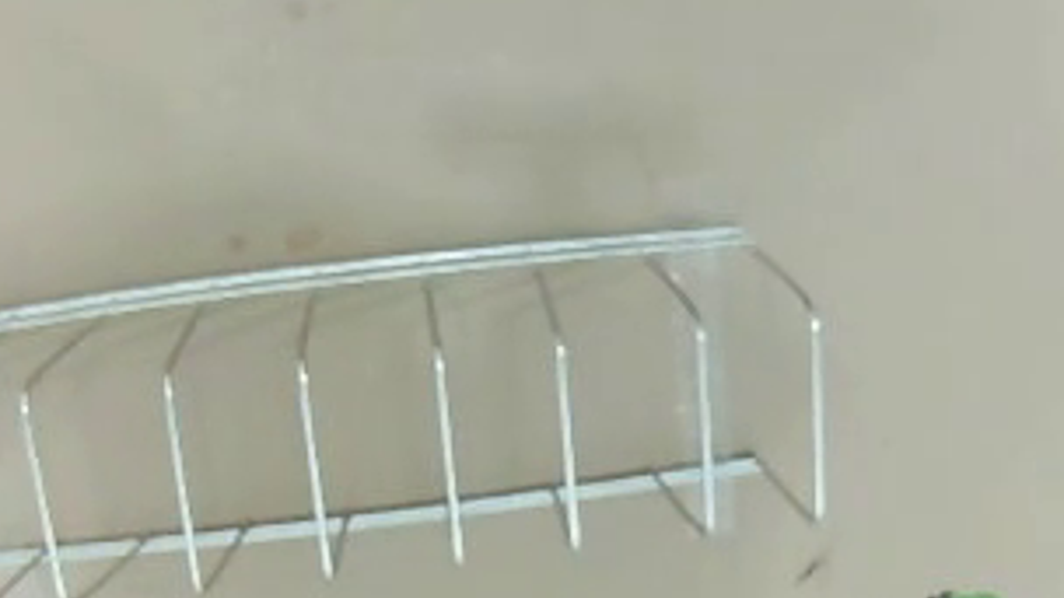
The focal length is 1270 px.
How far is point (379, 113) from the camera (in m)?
0.423
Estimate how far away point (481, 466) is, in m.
0.453
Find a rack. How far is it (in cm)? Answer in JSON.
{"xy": [684, 400], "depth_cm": 45.7}
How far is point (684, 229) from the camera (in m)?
0.445
